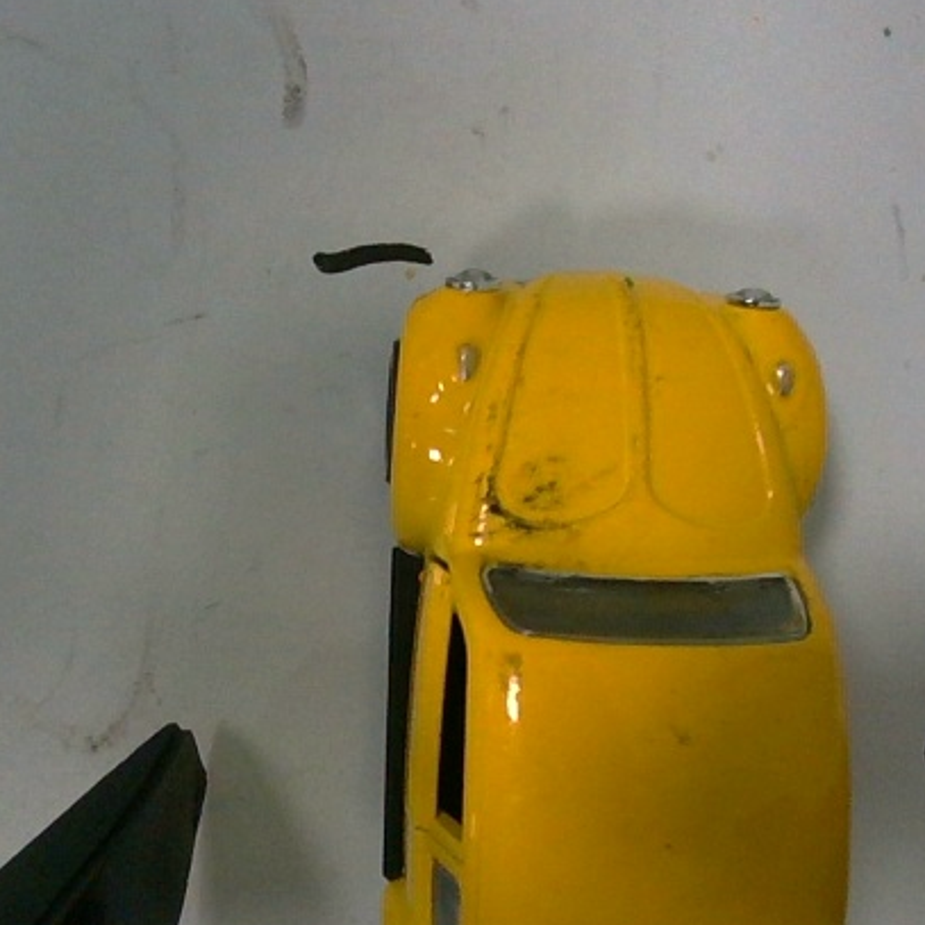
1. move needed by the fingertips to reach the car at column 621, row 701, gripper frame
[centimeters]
0.7 centimeters right, 1.6 centimeters up and 1.4 centimeters back
